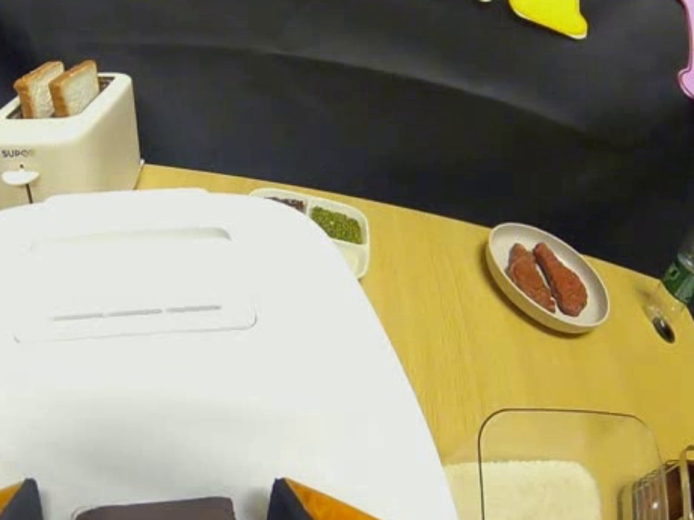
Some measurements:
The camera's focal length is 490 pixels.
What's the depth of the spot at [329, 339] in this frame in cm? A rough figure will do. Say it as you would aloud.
twenty-one centimetres

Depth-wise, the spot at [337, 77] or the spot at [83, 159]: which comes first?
the spot at [83, 159]

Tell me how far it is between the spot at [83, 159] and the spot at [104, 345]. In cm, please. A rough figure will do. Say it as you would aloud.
twenty-six centimetres

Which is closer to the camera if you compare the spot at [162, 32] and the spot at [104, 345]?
the spot at [104, 345]

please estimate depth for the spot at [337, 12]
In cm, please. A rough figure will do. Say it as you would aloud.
fifty-seven centimetres

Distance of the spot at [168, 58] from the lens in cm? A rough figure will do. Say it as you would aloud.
fifty-seven centimetres

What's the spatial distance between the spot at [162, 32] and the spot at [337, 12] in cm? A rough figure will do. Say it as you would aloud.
twenty-three centimetres

